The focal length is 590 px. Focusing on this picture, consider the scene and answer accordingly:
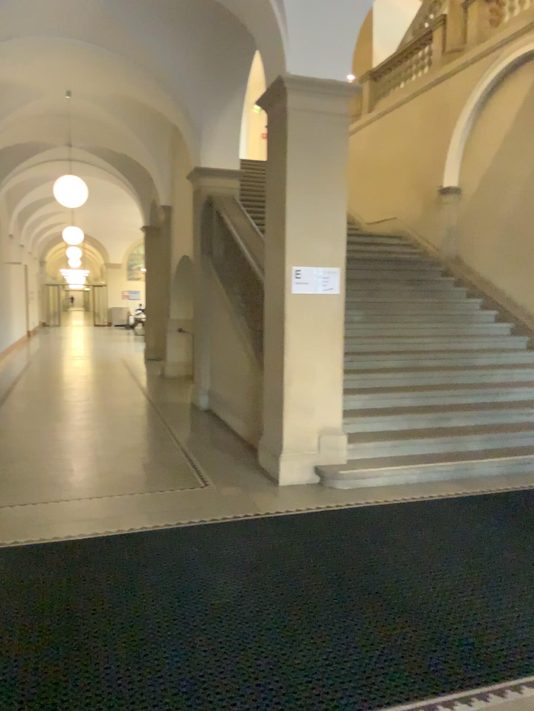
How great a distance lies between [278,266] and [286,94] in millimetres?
1352

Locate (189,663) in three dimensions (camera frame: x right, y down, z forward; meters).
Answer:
(-0.33, 1.35, 2.50)

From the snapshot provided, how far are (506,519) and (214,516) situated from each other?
208 cm

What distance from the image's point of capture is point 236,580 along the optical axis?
3225 millimetres

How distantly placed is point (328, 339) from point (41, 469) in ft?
8.56

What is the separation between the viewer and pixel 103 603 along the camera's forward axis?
297 cm

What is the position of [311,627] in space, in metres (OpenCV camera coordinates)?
(0.22, 1.33, 2.78)

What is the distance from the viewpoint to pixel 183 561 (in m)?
3.45

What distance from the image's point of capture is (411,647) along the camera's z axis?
264 cm

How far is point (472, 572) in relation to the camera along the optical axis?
337 cm

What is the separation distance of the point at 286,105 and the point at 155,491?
3.22 meters

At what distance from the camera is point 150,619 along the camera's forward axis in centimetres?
283

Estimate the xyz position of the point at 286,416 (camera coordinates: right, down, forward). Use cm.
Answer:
(17, 57, 486)

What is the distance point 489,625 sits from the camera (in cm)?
283

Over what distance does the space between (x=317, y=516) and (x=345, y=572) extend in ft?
2.76

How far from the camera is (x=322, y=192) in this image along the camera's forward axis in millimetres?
4789

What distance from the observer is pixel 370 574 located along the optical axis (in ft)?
10.9
